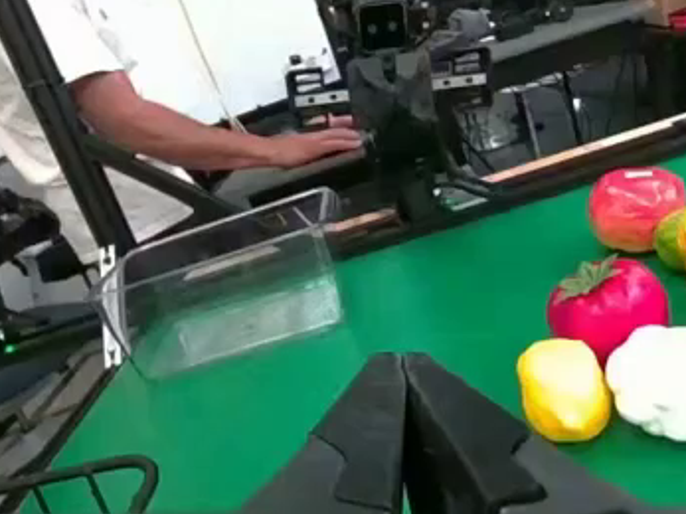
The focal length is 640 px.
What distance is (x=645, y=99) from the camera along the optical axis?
8.612 feet

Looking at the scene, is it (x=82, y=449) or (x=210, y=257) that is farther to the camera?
(x=210, y=257)

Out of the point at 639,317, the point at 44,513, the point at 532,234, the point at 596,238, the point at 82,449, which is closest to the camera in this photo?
the point at 639,317

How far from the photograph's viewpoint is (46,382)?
30.91 inches

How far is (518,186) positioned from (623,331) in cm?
43.6

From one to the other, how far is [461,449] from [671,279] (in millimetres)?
479

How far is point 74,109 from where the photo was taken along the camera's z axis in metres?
0.72

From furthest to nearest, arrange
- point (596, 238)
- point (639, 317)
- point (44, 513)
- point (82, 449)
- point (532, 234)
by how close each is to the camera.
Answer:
point (532, 234) → point (596, 238) → point (82, 449) → point (44, 513) → point (639, 317)

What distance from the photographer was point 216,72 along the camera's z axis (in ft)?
10.78

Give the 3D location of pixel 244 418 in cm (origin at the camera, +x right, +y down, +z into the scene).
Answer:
(-7.8, 12.7, 50.4)

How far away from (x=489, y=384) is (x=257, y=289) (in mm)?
280

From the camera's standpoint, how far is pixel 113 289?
2.114 ft

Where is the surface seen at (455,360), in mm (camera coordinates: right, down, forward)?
(85, 78, 479)

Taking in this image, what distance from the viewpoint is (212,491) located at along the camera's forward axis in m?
0.43

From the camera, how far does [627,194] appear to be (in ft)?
1.70

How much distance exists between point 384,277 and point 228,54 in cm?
285.2

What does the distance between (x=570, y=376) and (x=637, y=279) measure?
0.297ft

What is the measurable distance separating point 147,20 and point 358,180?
2594 millimetres

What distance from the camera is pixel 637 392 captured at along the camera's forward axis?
12.66 inches

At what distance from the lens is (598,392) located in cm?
33.9

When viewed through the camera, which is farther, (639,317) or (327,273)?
(327,273)

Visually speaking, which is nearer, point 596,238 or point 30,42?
point 596,238

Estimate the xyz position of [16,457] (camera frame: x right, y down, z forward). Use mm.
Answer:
(-294, 181, 572)
